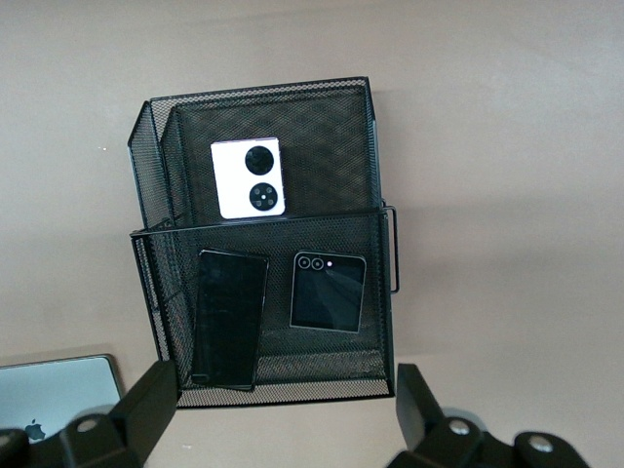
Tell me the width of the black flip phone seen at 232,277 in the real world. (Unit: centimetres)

7.0 centimetres

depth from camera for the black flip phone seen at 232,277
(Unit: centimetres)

39.1 centimetres

